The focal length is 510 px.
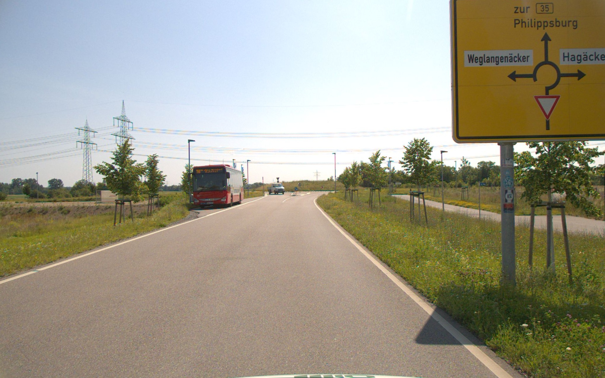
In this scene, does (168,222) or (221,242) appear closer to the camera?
(221,242)

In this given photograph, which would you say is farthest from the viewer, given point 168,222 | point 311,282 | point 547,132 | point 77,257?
point 168,222

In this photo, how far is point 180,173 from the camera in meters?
51.4

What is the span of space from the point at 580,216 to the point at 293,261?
3468 cm

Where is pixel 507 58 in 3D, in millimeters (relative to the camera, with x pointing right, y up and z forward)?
(3405, 2068, 8671)

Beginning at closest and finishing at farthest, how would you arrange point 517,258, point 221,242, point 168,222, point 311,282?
point 311,282, point 517,258, point 221,242, point 168,222

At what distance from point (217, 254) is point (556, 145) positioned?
25.3 ft

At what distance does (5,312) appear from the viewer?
20.3 ft

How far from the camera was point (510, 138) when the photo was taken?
8.69 metres

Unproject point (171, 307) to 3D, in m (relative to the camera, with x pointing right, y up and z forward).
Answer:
(-1.70, -1.46, 6.39)

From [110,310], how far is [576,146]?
911 centimetres

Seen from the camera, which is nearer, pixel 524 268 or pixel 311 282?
pixel 311 282

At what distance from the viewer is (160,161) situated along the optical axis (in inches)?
1482

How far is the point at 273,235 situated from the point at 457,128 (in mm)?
8471

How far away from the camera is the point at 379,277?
8.63m

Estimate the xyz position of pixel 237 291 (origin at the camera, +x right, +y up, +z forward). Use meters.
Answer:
(-1.02, -1.46, 7.37)

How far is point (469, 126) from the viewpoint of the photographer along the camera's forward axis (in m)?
8.68

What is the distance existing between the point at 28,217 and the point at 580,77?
66185 millimetres

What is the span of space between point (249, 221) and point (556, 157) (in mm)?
13650

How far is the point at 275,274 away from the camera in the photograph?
29.2 feet

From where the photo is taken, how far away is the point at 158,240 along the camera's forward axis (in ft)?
46.7

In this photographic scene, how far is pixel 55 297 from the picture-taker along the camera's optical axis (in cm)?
691
